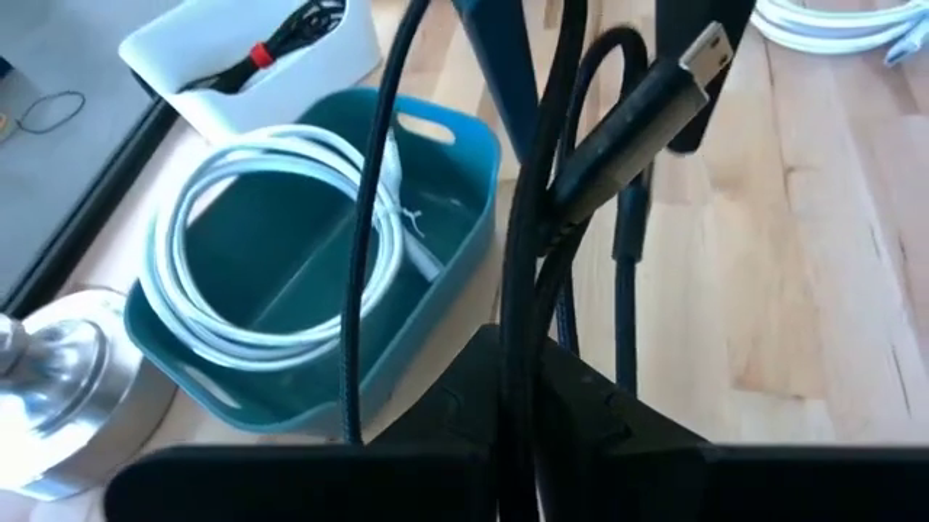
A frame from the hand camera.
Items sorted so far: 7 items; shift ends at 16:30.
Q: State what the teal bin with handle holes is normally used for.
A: Storing small items
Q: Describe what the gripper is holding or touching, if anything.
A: The gripper is holding a black cable.
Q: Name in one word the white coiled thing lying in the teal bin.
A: Cable
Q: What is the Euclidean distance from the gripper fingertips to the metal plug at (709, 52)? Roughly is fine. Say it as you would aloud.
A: seven centimetres
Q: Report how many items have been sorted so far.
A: 7 items
